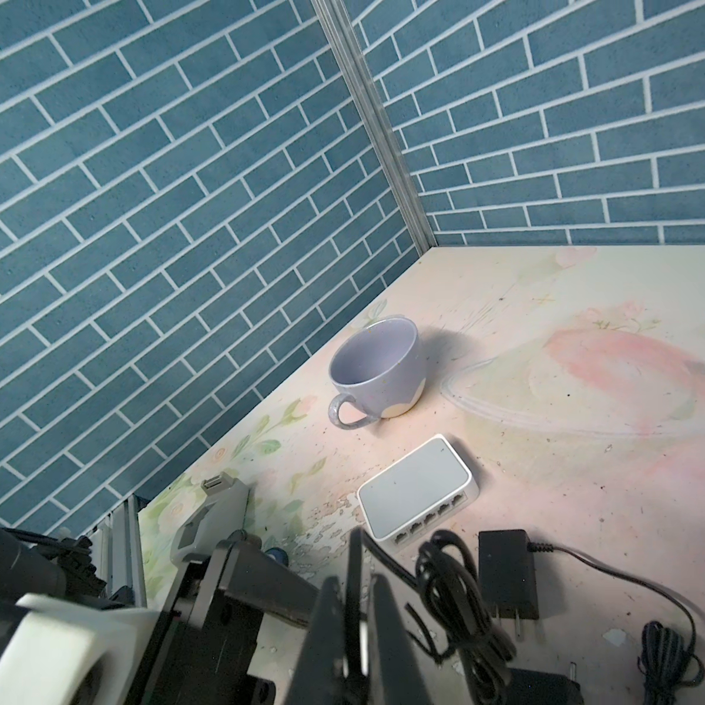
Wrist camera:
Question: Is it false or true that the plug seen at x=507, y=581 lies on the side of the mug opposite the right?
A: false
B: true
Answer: A

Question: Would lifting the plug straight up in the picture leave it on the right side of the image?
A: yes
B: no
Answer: A

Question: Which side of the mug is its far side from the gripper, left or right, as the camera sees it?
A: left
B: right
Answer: B

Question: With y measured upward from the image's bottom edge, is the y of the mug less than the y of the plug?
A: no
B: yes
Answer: A

